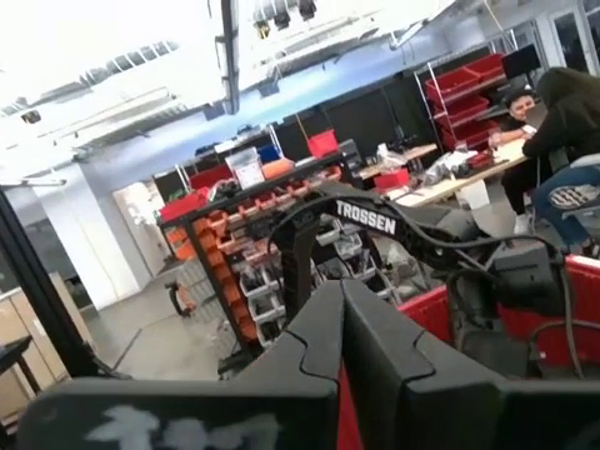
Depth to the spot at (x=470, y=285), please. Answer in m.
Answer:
0.471 metres
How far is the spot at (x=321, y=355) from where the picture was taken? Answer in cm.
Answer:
6.4 centimetres
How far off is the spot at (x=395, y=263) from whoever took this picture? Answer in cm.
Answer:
322.0 centimetres
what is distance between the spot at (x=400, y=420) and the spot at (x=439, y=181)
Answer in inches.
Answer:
112.9 inches
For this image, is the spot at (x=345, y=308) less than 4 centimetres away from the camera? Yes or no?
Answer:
No
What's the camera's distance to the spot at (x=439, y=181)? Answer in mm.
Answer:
2753 millimetres
